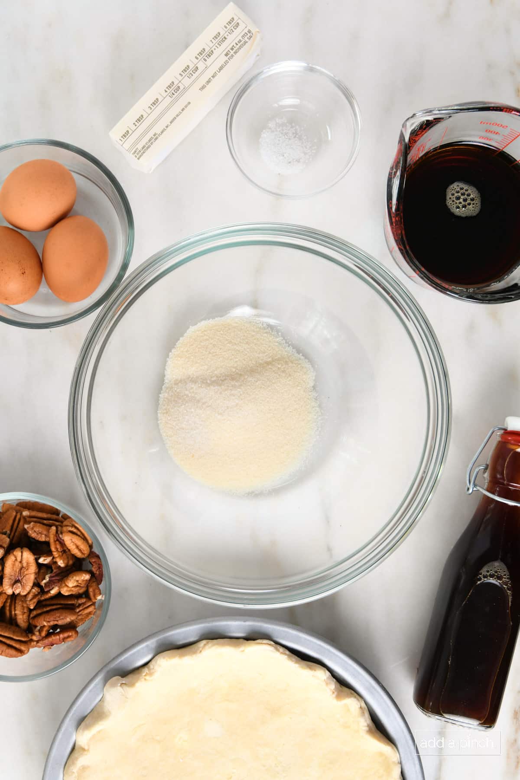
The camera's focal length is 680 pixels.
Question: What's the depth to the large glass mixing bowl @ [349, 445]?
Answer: Depth: 47.3 cm.

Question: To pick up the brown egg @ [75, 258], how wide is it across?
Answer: Somewhere near 4.2 cm.

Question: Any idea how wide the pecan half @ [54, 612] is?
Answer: I'd say 1.8 cm.

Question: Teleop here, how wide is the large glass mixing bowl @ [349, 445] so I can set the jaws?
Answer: Looks like 25.7 cm.

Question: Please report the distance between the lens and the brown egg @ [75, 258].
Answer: Roughly 42.2 cm.

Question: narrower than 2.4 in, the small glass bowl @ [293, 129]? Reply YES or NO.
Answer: NO

